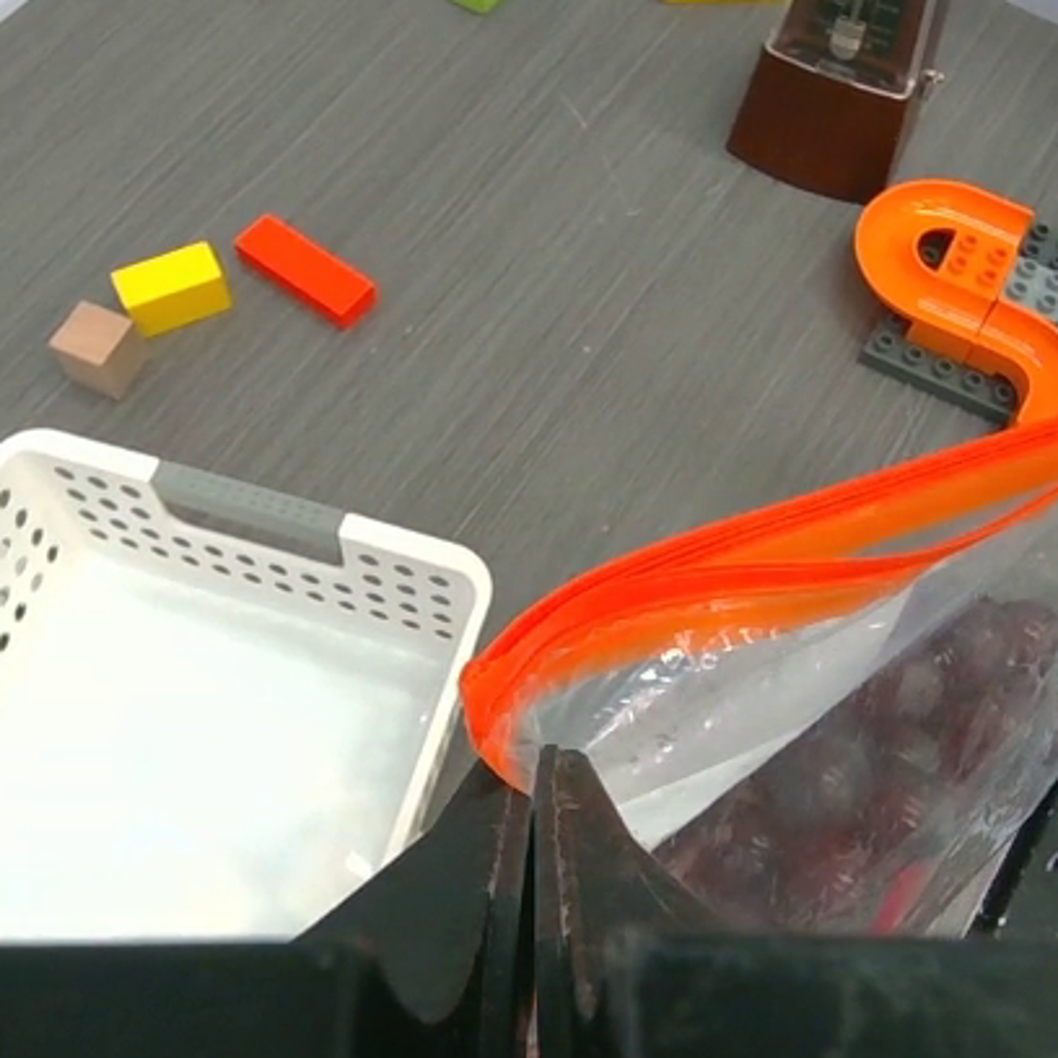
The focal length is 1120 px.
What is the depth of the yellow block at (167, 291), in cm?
54.4
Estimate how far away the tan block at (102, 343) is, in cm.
54.0
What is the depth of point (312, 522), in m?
0.437
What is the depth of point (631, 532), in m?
0.536
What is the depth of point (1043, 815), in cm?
49.1
